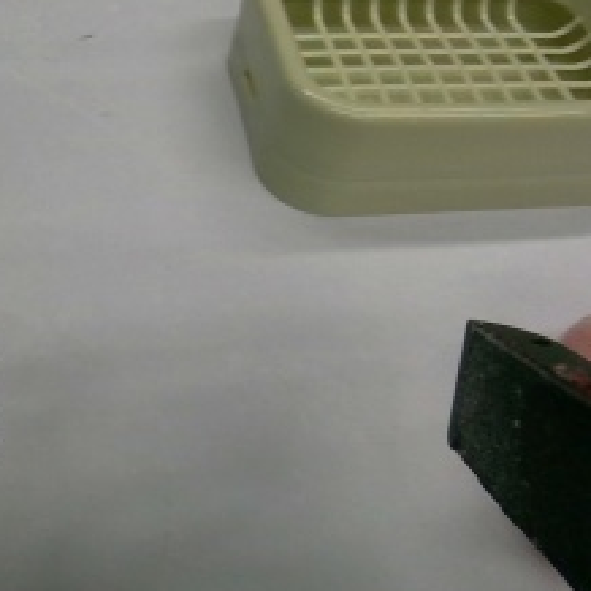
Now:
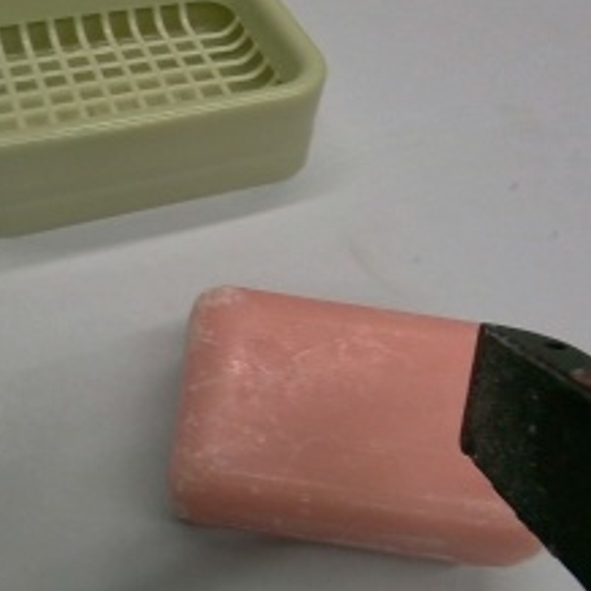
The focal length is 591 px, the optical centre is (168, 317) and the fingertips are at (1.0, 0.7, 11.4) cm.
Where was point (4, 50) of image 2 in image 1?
[323, 21]
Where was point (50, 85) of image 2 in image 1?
[376, 63]
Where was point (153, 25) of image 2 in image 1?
[476, 16]
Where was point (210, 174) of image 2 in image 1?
[548, 184]
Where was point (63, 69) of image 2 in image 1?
[388, 48]
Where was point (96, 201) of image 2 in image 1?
[426, 193]
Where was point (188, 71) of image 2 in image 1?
[523, 70]
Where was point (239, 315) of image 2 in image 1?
out of view
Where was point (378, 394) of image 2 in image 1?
out of view
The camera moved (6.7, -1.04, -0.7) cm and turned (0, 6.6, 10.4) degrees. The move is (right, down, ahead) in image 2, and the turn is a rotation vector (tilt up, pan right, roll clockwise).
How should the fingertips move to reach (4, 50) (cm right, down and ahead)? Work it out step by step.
Same point in image 1: (323, 21)
Lens distortion: small
With the camera's turn undone = (323, 21) rotated by (0, -6.6, -10.4) degrees = (198, 10)
Shift in x = 198 − 4 = 194 px
Pixels from centre = 198 − 168 = 30 px
Depth = (focal length × move right − pixels from centre × move ahead) ÷ shift = (591 × 6.7 − 30 × (-0.7)) ÷ 194 = (3959.7 − (-21)) ÷ 194 = 3980.7 ÷ 194 = 20.5 cm
Right of the camera ≈ -5.8 cm
Down from the camera ≈ -9.4 cm
From the fingertips = (right, down, depth) − fingertips = (-5.8, -9.4, 20.5) − (1.0, 0.7, 11.4) = (-6.8, -10.1, 9.1) cm
Would the fingertips close on that exact spot? no
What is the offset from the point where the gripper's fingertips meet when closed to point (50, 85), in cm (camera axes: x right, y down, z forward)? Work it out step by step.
Same point in image 1: (376, 63)
Lens distortion: small
With the camera's turn undone = (376, 63) rotated by (0, -6.6, -10.4) degrees = (255, 44)
Shift in x = 255 − 50 = 205 px
Pixels from centre = 255 − 168 = 87 px
Depth = (focal length × move right − pixels from centre × move ahead) ÷ shift = (591 × 6.7 − 87 × (-0.7)) ÷ 205 = (3959.7 − (-60.9)) ÷ 205 = 4020.6 ÷ 205 = 19.6 cm
Right of the camera = (x − centre x) × depth ÷ focal length = (50 − 168) × 19.6 ÷ 591 = -3.9 cm
Down from the camera = (y − centre y) × depth ÷ focal length = (85 − 317) × 19.6 ÷ 591 = -7.7 cm
From the fingertips = (right, down, depth) − fingertips = (-3.9, -7.7, 19.6) − (1.0, 0.7, 11.4) = (-4.9, -8.4, 8.2) cm
Would the fingertips close on that exact spot? no
